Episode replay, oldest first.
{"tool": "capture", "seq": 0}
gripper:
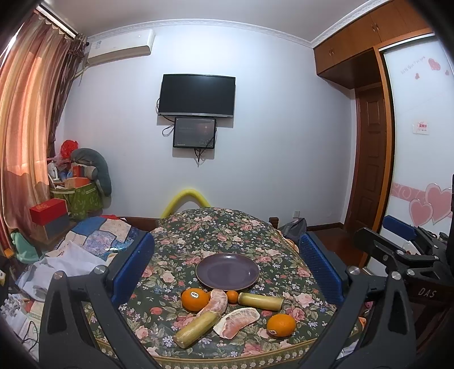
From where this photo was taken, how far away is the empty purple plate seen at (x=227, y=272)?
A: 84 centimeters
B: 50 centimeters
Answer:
B
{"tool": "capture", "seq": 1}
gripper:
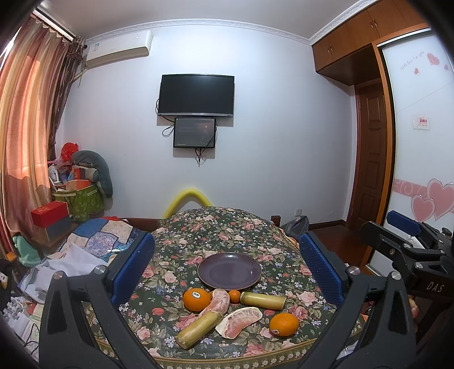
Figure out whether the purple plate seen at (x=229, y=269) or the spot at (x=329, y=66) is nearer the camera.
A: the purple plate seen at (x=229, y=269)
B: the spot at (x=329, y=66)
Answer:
A
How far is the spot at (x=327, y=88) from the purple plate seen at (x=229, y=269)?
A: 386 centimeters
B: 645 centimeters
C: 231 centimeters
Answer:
C
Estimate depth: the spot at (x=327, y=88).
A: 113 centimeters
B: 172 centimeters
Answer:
B
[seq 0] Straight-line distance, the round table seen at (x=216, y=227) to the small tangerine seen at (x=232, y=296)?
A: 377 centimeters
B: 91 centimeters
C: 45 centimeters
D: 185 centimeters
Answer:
C
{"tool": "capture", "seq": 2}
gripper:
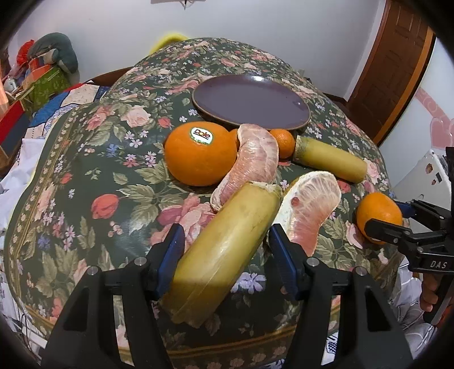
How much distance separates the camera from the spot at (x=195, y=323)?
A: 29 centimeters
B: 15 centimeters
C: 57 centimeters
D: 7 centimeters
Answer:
D
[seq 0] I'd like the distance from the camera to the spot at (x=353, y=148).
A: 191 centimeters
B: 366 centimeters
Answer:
A
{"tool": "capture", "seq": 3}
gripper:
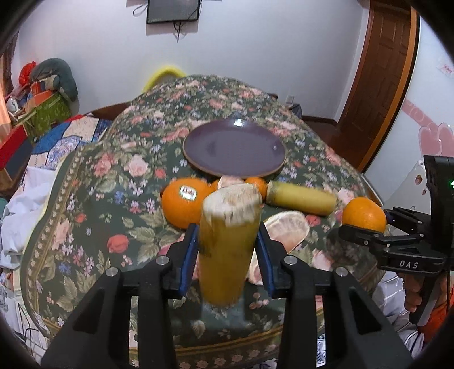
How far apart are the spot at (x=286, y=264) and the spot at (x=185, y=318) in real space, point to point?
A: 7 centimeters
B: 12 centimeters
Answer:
B
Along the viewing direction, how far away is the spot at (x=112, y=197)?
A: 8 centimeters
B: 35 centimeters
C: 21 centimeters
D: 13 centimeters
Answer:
C
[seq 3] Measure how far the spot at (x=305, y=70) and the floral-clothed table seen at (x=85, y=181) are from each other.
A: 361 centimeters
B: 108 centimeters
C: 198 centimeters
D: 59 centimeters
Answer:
C
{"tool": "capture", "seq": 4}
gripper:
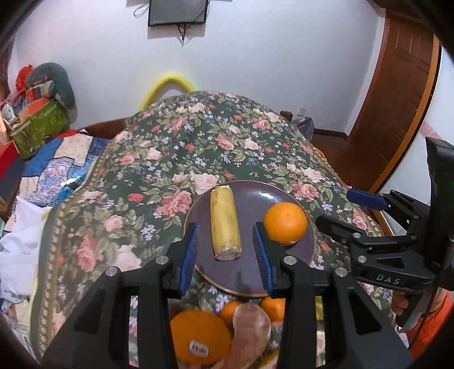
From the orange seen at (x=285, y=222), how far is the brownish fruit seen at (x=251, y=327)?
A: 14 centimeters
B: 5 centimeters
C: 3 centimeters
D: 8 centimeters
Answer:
A
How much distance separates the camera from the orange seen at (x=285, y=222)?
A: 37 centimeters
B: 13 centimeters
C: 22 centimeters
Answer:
C
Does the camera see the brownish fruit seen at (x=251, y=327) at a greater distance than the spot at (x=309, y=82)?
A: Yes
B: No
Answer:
B
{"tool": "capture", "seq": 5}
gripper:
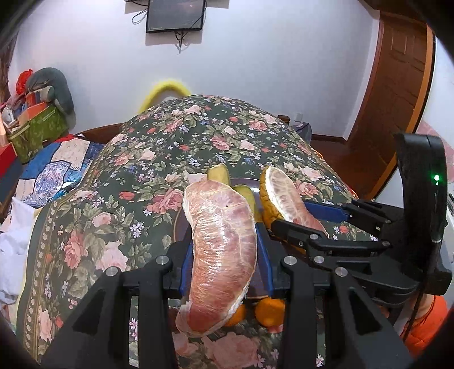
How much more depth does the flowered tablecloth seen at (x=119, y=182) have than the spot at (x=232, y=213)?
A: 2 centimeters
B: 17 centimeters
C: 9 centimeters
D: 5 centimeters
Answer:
B
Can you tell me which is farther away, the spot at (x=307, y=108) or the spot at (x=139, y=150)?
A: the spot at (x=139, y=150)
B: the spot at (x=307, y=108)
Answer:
B
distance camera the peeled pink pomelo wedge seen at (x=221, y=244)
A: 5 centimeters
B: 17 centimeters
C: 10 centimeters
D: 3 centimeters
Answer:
C
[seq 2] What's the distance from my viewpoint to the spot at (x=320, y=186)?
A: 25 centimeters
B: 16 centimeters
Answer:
B
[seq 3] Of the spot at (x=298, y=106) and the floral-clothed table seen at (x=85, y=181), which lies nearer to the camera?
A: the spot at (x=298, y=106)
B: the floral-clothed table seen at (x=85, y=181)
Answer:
B
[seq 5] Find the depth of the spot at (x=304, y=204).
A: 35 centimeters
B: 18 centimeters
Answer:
B
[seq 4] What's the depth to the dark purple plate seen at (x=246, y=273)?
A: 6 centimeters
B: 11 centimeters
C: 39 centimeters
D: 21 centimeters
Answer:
D
